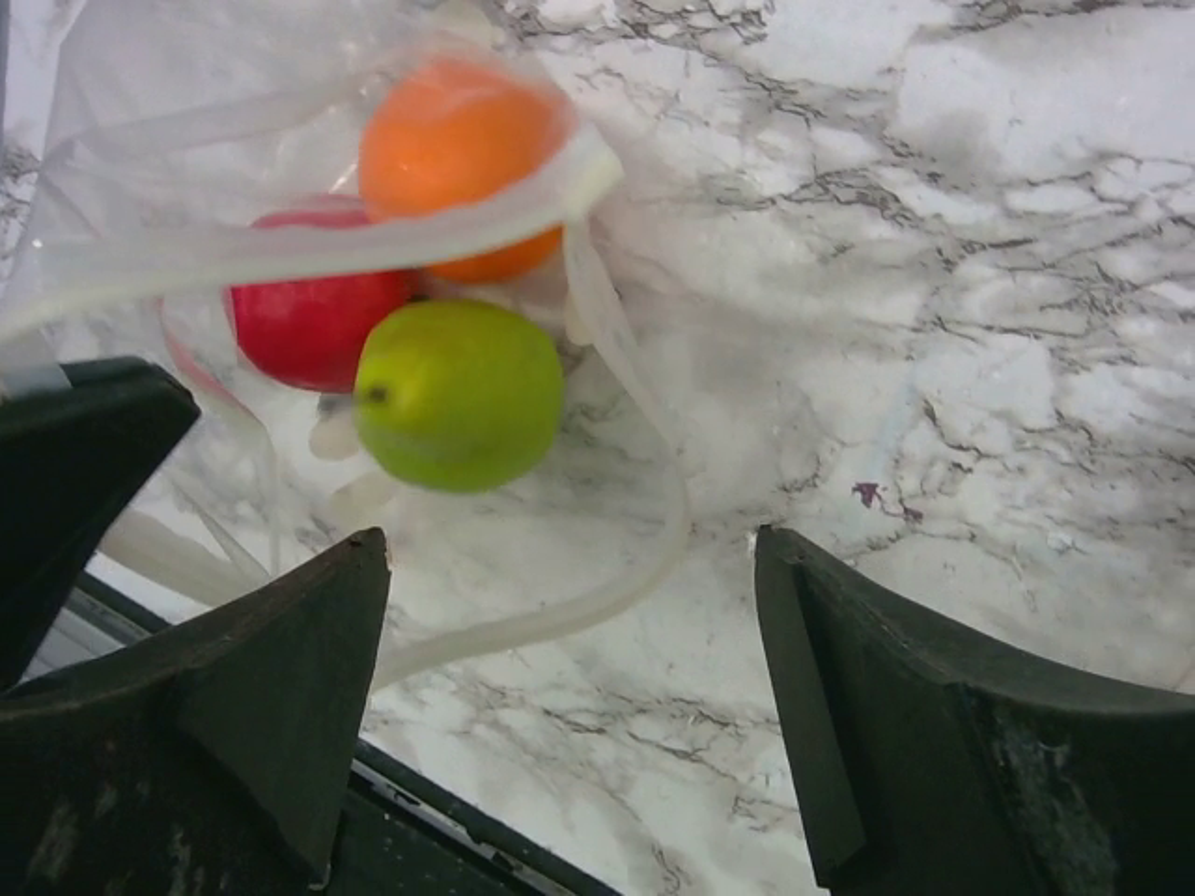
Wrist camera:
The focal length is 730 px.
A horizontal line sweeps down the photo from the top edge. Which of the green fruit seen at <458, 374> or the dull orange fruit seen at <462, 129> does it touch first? The dull orange fruit
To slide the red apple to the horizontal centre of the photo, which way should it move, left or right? Right
